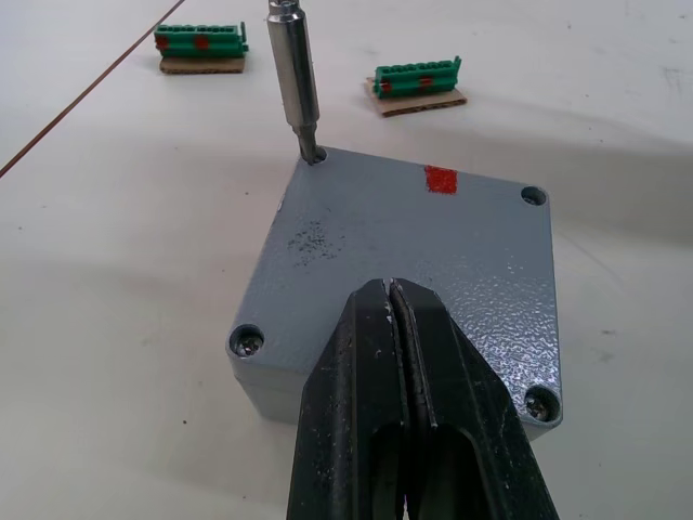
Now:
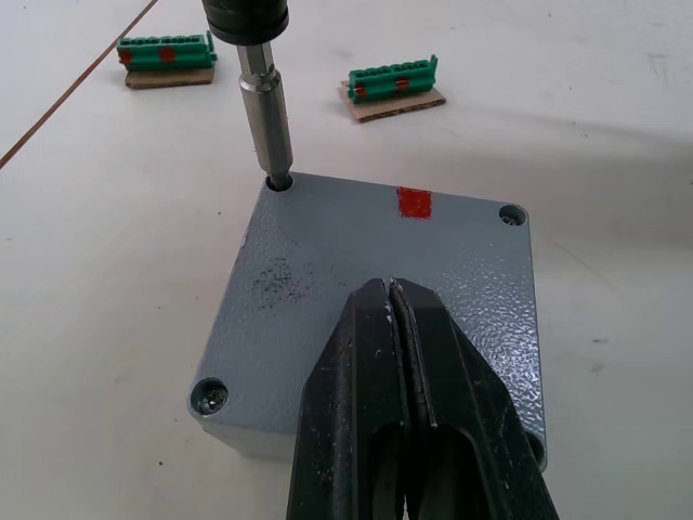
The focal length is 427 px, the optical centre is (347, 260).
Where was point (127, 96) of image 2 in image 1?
[161, 80]
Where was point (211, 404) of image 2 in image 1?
[247, 350]
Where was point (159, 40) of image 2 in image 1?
[195, 28]
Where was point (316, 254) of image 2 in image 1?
[348, 220]
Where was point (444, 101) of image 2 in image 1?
[465, 101]
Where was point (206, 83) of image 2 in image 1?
[237, 72]
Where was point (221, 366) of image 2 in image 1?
[258, 315]
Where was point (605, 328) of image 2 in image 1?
[614, 320]
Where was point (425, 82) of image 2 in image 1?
[447, 82]
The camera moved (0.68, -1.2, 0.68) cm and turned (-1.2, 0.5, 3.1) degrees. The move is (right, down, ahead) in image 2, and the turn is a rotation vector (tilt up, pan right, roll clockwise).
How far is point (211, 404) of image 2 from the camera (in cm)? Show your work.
Same point in image 1: (247, 350)
Lens distortion: small
Corrected for the turn = (247, 350) rotated by (1.2, -0.5, -3.1) degrees = (248, 346)
Shift in y = 346 - 404 = -58 px
Pixels from centre = 346 - 260 = 86 px
Depth = (focal length * move down - pixels from centre * move ahead) / shift = (427 * (-1.2) - 86 * 0.68) / (-58) = (-512.4 - 58.48) / (-58) = -570.88 / (-58) = 9.8 cm
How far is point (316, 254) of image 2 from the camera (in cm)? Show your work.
Same point in image 1: (348, 220)
Lens distortion: small
Corrected for the turn = (348, 220) rotated by (1.2, -0.5, -3.1) degrees = (342, 211)
Shift in y = 211 - 254 = -43 px
Pixels from centre = 211 - 260 = -49 px
Depth = (focal length * move down - pixels from centre * move ahead) / shift = (427 * (-1.2) - (-49) * 0.68) / (-43) = (-512.4 - (-33.32)) / (-43) = -479.08 / (-43) = 11.1 cm
